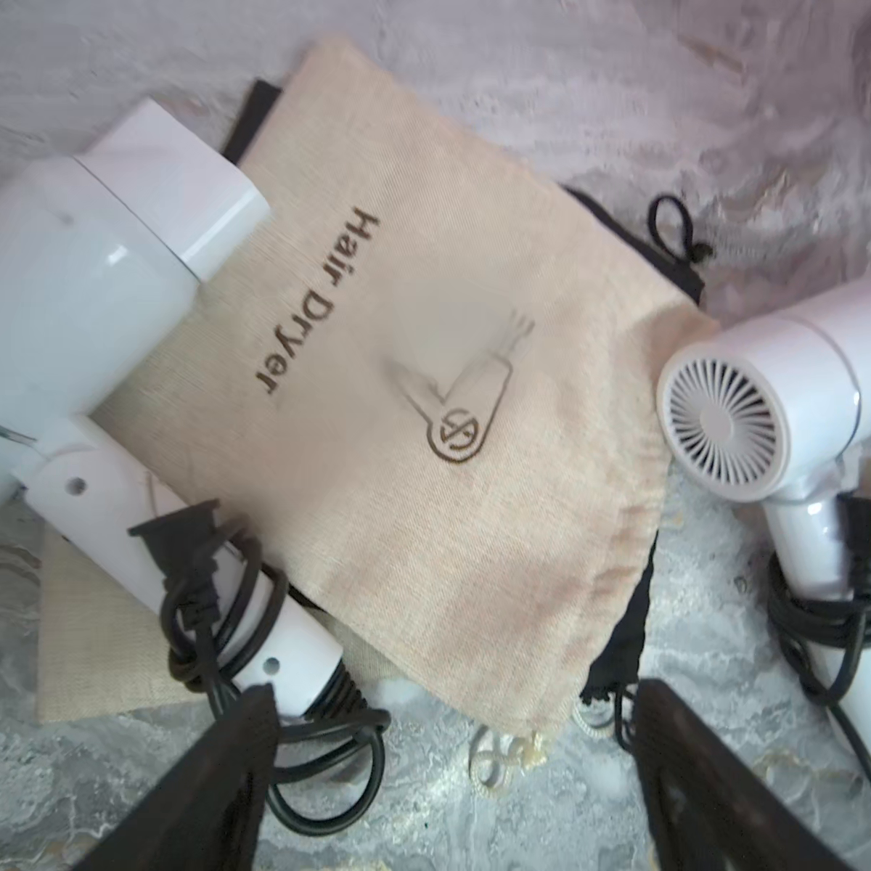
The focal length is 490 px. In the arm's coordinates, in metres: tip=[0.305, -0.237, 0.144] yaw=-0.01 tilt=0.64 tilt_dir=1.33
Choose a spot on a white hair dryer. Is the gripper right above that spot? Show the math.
White hair dryer: at (793, 385)
Where the gripper would land: (411, 597)
Gap right in the picture ≈ 0.143 m
Gap up in the picture ≈ 0.078 m
Picture right, in the arm's axes = (cos(yaw), sin(yaw)) = (cos(-0.01), sin(-0.01)) = (1.000, -0.010)
Picture up, in the arm's axes = (-sin(yaw), cos(yaw)) = (0.010, 1.000)
Move = gap right × picture right + gap up × picture up = 0.143 × (1.000, -0.010) + 0.078 × (0.010, 1.000) = (0.144, 0.077) m
Goal = tip + move = (0.305, -0.237) + (0.144, 0.077) = (0.449, -0.160) m
Distance to move = √(0.144² + 0.077²) = 0.163 m
Lined up (within 0.02 m)? 0.163 ≥ 0.02, so no
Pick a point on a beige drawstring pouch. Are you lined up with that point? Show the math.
Beige drawstring pouch: at (397, 388)
Where the gripper would land: (411, 597)
Gap right in the picture ≈ -0.007 m
Gap up in the picture ≈ 0.086 m
Picture right, in the arm's axes = (cos(yaw), sin(yaw)) = (cos(-0.01), sin(-0.01)) = (1.000, -0.010)
Picture up, in the arm's axes = (-sin(yaw), cos(yaw)) = (0.010, 1.000)
Move = gap right × picture right + gap up × picture up = -0.007 × (1.000, -0.010) + 0.086 × (0.010, 1.000) = (-0.006, 0.086) m
Goal = tip + move = (0.305, -0.237) + (-0.006, 0.086) = (0.299, -0.151) m
Distance to move = √((-0.006)² + 0.086²) = 0.086 m
Lined up (within 0.02 m)? 0.086 ≥ 0.02, so no
